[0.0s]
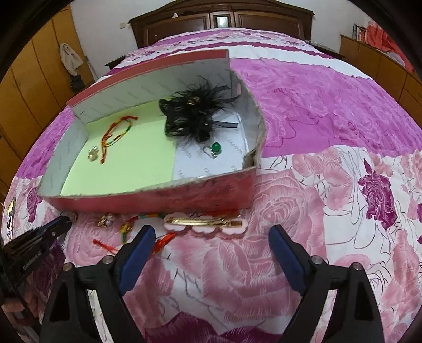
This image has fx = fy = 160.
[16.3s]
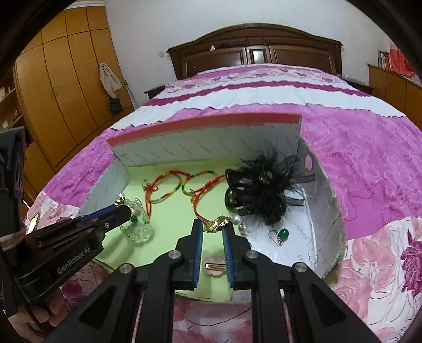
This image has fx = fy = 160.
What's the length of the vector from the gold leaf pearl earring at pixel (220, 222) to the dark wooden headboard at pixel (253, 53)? Close to 183.9 centimeters.
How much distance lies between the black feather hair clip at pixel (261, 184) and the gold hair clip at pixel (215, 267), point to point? It's about 8.5 centimeters.
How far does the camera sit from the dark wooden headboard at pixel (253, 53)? Maybe 124.4 centimeters.
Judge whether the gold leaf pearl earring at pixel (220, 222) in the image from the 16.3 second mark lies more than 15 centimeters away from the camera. no
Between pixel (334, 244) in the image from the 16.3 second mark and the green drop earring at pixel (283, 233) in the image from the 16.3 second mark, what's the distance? 5.3 centimeters
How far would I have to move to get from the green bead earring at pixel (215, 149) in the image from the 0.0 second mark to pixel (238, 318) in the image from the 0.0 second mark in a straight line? It's about 14.9 centimeters.
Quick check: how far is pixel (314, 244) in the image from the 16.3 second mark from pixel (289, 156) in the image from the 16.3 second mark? 9.6 centimeters or so.
